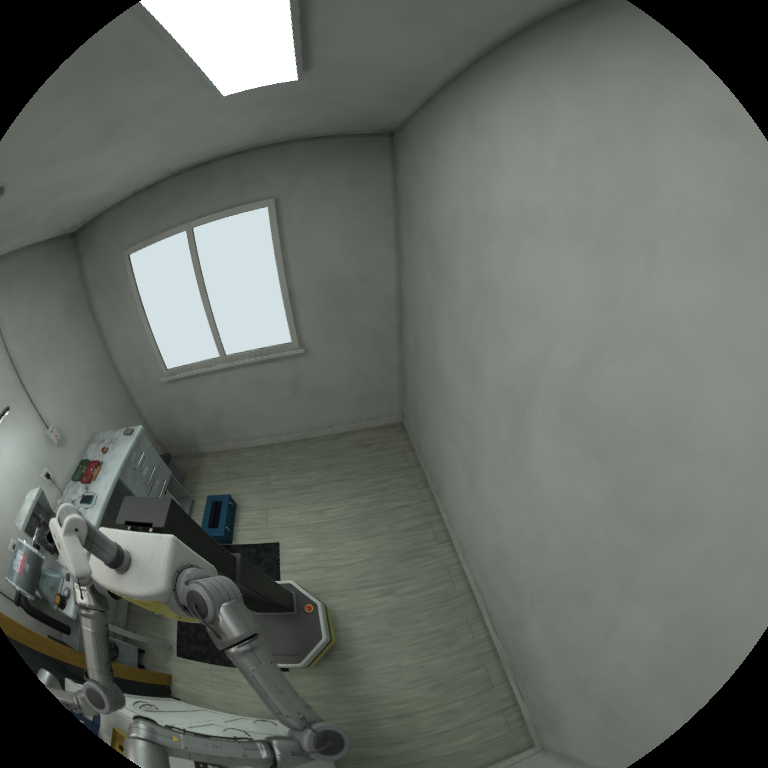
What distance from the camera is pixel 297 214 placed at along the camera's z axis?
58.37 inches

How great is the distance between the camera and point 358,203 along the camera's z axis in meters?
1.529

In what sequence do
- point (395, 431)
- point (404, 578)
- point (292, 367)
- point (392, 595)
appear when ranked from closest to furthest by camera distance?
point (392, 595), point (404, 578), point (292, 367), point (395, 431)

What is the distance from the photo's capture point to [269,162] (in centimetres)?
123.1

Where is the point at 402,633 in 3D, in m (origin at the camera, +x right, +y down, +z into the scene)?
(0.107, 1.438, 1.112)

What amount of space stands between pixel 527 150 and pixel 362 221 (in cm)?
135.2

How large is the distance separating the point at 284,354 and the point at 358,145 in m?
1.582

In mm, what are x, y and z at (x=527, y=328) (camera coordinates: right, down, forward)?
(408, -158, 694)

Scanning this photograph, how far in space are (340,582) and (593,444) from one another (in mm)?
1631

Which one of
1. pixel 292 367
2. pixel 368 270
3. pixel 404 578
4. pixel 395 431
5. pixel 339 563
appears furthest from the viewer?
pixel 395 431

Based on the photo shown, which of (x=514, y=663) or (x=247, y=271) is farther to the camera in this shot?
(x=247, y=271)

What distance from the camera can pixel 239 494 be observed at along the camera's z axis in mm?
1965

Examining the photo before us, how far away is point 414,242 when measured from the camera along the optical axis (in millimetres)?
1448

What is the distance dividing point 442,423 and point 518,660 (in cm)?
144.3

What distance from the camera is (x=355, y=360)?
2187 millimetres

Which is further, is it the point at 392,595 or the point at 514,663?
the point at 392,595

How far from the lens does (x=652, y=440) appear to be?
0.332 metres

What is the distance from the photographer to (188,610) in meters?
0.329

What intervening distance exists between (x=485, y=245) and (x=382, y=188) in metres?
1.146

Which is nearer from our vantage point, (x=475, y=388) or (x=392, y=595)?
(x=475, y=388)

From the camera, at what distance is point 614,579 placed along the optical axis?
1.227ft

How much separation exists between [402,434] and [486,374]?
1.621m

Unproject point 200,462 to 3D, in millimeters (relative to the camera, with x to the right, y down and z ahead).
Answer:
(-1837, 786, 2238)
